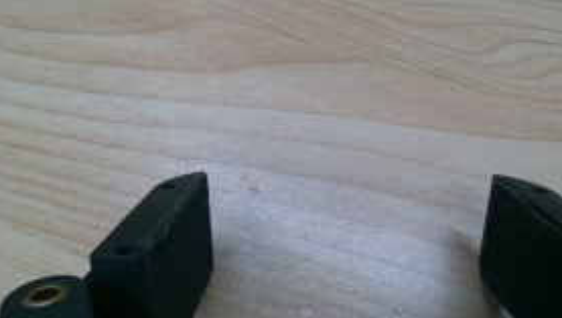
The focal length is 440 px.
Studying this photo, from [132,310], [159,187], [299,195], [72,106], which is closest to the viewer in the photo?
[132,310]

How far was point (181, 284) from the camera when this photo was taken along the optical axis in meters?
0.075

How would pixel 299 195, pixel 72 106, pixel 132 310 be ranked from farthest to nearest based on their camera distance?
pixel 72 106 → pixel 299 195 → pixel 132 310

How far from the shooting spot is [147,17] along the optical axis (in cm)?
15.3

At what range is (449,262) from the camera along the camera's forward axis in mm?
101

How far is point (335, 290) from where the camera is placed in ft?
0.325

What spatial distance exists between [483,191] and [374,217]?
0.030m

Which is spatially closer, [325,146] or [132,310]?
[132,310]

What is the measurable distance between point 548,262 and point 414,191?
0.151 feet

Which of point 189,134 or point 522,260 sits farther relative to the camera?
point 189,134

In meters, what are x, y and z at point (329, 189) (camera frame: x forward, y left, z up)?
(0.114, -0.013, -0.008)

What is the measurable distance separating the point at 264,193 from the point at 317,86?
39mm

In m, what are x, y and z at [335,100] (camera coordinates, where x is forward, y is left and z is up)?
(0.130, -0.016, 0.017)

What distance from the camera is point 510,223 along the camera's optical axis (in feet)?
0.256

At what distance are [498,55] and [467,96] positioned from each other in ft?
0.068

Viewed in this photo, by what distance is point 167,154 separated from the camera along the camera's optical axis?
0.401ft

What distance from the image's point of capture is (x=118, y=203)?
115mm

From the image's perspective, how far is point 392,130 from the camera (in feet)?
0.403

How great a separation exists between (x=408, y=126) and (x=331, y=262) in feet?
0.151

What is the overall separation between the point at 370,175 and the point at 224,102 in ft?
0.156

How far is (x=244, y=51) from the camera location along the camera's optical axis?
0.466ft

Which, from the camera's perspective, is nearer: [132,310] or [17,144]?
[132,310]

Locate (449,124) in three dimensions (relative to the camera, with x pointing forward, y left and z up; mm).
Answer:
(123, -48, 10)
